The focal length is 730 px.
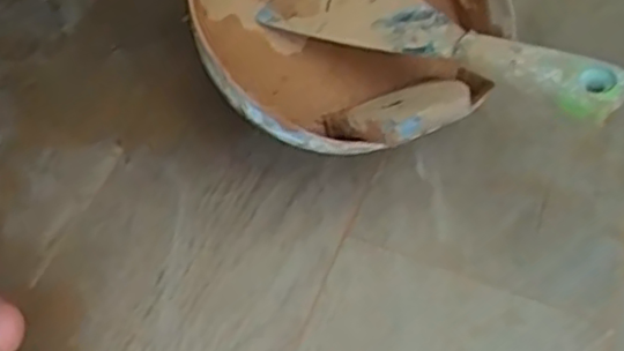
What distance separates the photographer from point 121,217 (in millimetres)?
426

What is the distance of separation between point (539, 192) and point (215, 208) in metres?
0.190

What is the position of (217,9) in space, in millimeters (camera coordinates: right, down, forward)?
(-55, -97, 425)

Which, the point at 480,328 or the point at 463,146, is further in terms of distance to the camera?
the point at 463,146

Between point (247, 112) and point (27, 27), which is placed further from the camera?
point (27, 27)

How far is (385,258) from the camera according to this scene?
0.408 metres

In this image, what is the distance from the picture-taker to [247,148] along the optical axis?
458 millimetres

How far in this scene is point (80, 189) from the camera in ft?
1.446

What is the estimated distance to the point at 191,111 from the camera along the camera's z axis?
480 millimetres

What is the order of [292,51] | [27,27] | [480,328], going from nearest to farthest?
[480,328], [292,51], [27,27]

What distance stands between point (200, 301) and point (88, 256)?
0.073 m

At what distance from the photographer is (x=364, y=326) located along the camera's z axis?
1.263 feet

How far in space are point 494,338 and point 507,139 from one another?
13.4cm

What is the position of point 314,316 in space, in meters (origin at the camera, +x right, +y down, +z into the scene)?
(0.001, 0.076, 0.389)

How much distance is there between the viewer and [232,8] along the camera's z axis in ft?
1.403

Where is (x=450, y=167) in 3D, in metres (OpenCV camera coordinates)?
(0.083, -0.004, 0.439)

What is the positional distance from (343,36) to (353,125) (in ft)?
0.191

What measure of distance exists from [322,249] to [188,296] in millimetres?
79

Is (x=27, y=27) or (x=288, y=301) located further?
(x=27, y=27)

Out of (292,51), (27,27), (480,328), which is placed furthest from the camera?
(27,27)

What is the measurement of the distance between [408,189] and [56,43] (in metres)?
0.269

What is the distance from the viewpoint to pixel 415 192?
0.433m

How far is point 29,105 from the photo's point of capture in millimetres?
478
